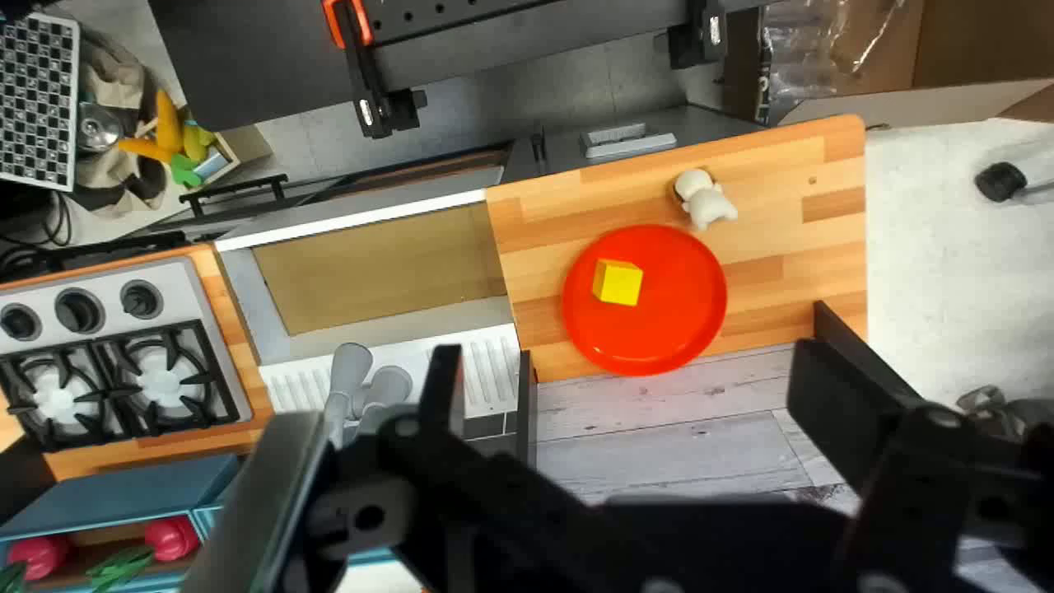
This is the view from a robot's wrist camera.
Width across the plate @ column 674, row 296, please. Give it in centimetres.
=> 18.7 cm
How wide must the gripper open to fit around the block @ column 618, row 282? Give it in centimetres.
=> 5.4 cm
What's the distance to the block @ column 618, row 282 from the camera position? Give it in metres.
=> 0.670 m
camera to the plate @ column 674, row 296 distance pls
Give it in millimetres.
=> 697 mm
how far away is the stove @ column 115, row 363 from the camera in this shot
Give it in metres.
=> 0.754 m
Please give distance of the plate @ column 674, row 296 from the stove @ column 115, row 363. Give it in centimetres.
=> 69.1 cm
